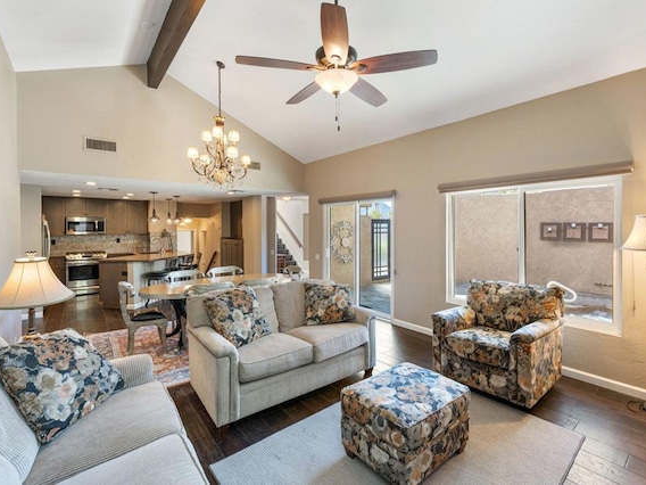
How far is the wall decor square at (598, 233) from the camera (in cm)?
335.4
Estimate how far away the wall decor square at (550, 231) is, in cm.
370.3
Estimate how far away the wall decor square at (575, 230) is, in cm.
353.9
